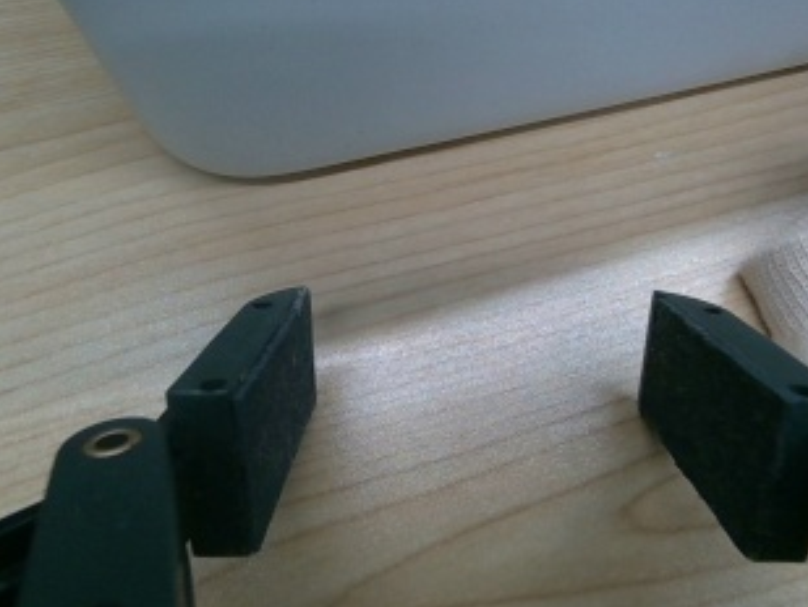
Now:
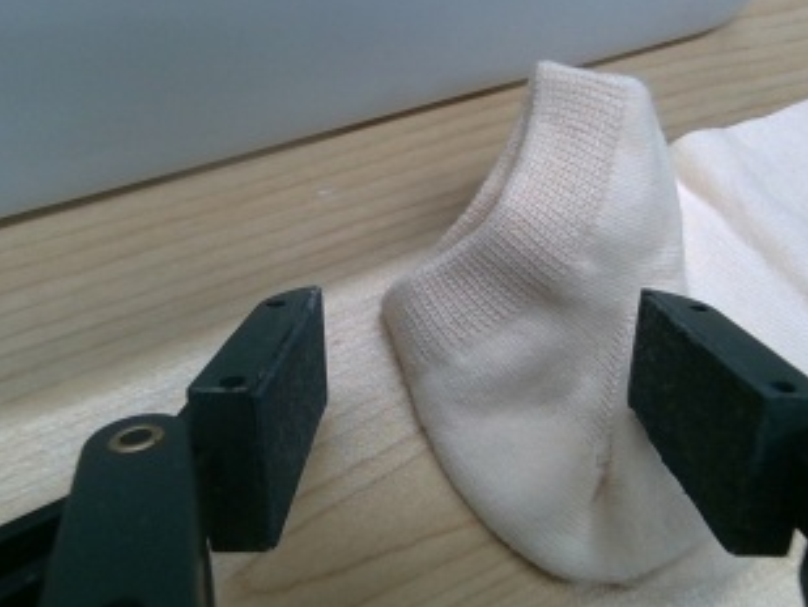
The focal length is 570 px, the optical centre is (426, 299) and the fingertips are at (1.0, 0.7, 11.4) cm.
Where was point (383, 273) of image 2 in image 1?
[733, 236]
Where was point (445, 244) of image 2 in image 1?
out of view
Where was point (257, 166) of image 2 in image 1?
[590, 125]
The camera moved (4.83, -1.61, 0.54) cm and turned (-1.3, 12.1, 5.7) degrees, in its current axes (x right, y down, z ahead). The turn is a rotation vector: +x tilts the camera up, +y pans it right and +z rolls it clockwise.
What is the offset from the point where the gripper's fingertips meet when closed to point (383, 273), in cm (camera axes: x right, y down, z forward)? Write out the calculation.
Match in image 1: (733, 236)
Lens distortion: small
Without the rotation = (733, 236) rotated by (1.3, -12.1, -5.7) degrees = (585, 206)
Shift in x = 585 - 383 = 202 px
Pixels from centre = 585 - 426 = 159 px
Depth = (focal length * move right - pixels from centre * move ahead) / shift = (570 * 4.83 - 159 * 0.54) / 202 = (2753.1 - 85.86) / 202 = 2667.24 / 202 = 13.2 cm
Right of the camera = (x - centre x) * depth / focal length = (383 - 426) * 13.2 / 570 = -1.0 cm
Down from the camera = (y - centre y) * depth / focal length = (273 - 299) * 13.2 / 570 = -0.6 cm
Offset = (right, down, depth) - fingertips = (-1.0, -0.6, 13.2) - (1.0, 0.7, 11.4) = (-2.0, -1.3, 1.8) cm
Between the fingers? no
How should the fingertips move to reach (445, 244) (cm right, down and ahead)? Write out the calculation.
Match in image 1: out of view, so can't triangulate
Depth ~ 11.9 cm
Right of the camera = (x - centre x) * depth / focal length = (445 - 426) * 11.9 / 570 = 0.4 cm
Down from the camera = (y - centre y) * depth / focal length = (244 - 299) * 11.9 / 570 = -1.1 cm
Offset = (right, down, depth) - fingertips = (0.4, -1.1, 11.9) - (1.0, 0.7, 11.4) = (-0.6, -1.8, 0.5) cm
Between the fingers? maybe
